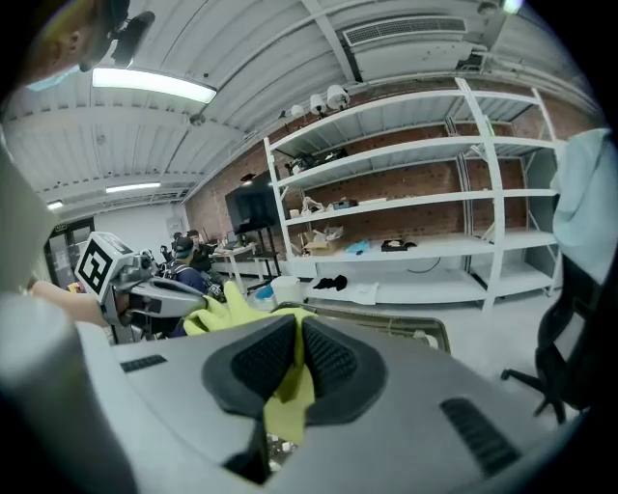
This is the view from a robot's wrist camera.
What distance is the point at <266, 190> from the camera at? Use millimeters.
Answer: 1757 millimeters.
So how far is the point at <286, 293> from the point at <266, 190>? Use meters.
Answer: 1.275 meters.
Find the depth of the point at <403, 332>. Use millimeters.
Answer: 335 millimeters.
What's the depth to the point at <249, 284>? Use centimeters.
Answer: 272.8 centimeters.
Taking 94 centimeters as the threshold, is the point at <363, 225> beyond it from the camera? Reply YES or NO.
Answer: YES.
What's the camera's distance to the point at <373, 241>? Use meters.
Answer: 1.582 meters.
